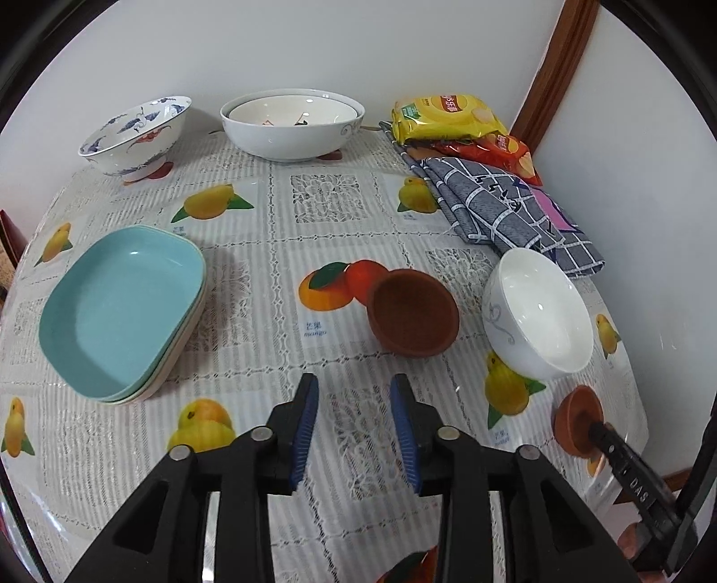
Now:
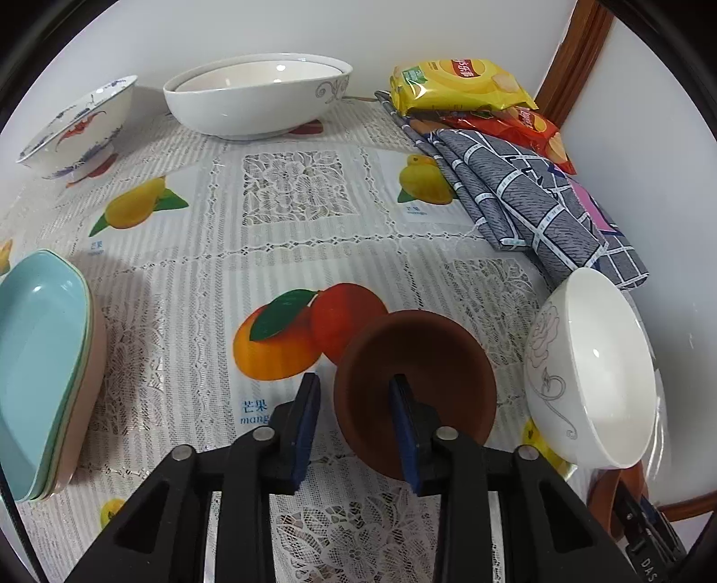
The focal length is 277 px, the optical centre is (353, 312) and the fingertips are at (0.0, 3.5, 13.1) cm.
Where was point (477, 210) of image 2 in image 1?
[453, 216]
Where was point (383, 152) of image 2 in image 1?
[387, 175]
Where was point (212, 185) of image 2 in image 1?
[269, 194]
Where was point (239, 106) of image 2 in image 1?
[283, 137]
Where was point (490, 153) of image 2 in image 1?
[462, 176]
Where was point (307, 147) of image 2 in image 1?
[333, 170]
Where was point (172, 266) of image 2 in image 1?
[249, 245]
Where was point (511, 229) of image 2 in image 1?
[475, 228]
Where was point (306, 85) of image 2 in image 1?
[334, 127]
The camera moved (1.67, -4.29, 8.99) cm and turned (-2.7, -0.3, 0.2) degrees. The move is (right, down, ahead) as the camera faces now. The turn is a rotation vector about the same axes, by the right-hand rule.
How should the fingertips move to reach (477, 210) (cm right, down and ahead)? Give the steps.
Same point in image 1: (453, 216)
Lens distortion: too large to triangulate
Depth ≈ 19.7 cm
Right of the camera ≈ 10.0 cm
Down from the camera ≈ -8.3 cm
Offset = (right, down, depth) - fingertips = (10.0, -8.3, 19.7) - (0.0, 3.5, 13.1) = (10.0, -11.8, 6.6) cm
Between the fingers? no
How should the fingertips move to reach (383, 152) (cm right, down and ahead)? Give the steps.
Same point in image 1: (387, 175)
Lens distortion: too large to triangulate
Depth ≈ 22.0 cm
Right of the camera ≈ 2.7 cm
Down from the camera ≈ -14.5 cm
Offset = (right, down, depth) - fingertips = (2.7, -14.5, 22.0) - (0.0, 3.5, 13.1) = (2.7, -18.0, 8.9) cm
Between the fingers? no
